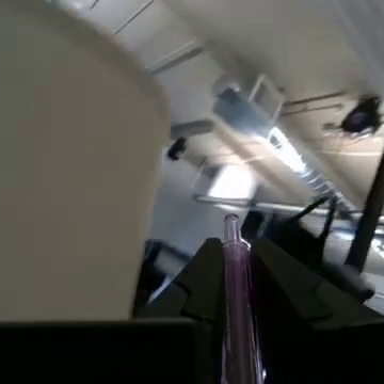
Prompt: How far does the camera sit from the spot at pixel (314, 144)? Measure in metres.
Response: 3.63 meters.

Prompt: Depth estimate for the spot at pixel (191, 162), please. Measure in metres.
Response: 5.23 meters.

Prompt: What is the depth value of the pink pen at pixel (237, 288)? Measure in metres.
Response: 0.09 meters.

Prompt: I'd like the distance from the camera to the spot at pixel (343, 106). Measure in metres.
Response: 2.97 meters.

